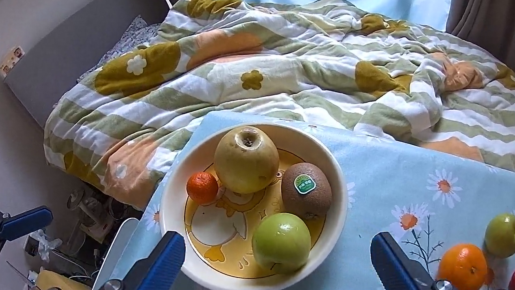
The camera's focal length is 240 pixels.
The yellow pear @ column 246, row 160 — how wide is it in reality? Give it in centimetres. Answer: 6.9
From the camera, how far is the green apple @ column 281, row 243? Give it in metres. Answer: 0.188
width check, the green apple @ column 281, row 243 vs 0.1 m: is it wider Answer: Nope
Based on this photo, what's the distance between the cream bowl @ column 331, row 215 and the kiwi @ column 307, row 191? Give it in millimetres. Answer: 35
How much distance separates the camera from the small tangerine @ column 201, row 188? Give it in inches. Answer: 10.0
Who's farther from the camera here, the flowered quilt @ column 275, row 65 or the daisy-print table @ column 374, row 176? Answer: flowered quilt
